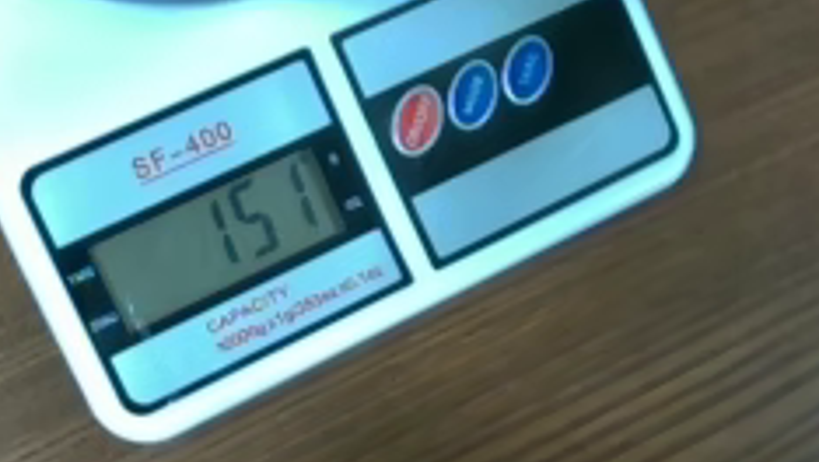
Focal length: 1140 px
Is a finger opening of 40 mm wide enough for the display? yes
If the display at <250, 222> had to go to where the scale at <295, 124> is, what would the move be in the camera's left/right, up/down and forward/back directions? right: 10 mm, up: 21 mm, forward: 2 mm
